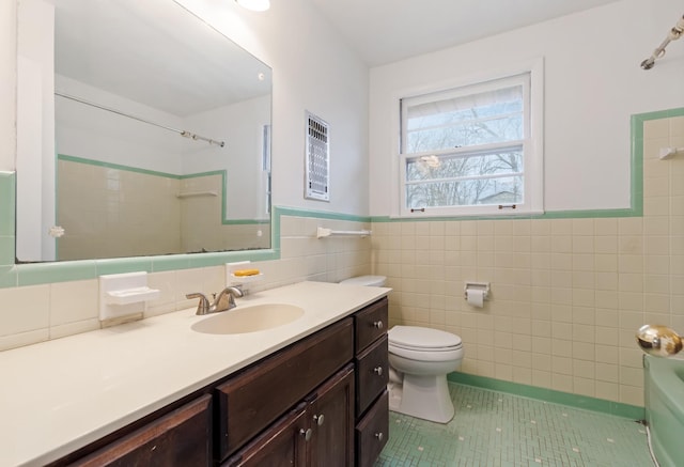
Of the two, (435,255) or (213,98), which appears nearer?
(213,98)

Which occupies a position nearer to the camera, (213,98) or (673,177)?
(213,98)

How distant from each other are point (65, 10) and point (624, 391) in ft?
9.87

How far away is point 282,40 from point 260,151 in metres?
0.63

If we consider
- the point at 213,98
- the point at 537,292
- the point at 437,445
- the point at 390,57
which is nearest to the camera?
the point at 213,98

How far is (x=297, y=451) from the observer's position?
0.80 meters

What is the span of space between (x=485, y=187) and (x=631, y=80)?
37.2 inches

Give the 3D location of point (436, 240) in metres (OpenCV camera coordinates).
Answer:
(0.71, 0.06, 2.24)

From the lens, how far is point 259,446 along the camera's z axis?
2.23 ft

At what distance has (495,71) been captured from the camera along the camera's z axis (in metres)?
2.07

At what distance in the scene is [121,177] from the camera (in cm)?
96

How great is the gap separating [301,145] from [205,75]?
1.89 ft

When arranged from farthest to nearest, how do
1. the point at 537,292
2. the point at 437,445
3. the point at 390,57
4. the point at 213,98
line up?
the point at 390,57
the point at 537,292
the point at 437,445
the point at 213,98

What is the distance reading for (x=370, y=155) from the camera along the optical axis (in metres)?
2.49

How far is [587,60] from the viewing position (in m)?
1.83

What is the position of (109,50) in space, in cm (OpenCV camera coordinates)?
(-73, -57, 94)

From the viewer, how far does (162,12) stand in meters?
1.07

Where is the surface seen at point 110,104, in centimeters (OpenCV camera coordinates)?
(-73, -41, 95)

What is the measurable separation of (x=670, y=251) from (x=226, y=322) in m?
2.30

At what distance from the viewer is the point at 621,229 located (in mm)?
1749

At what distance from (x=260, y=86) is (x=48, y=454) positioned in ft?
4.79

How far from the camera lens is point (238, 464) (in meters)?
0.63
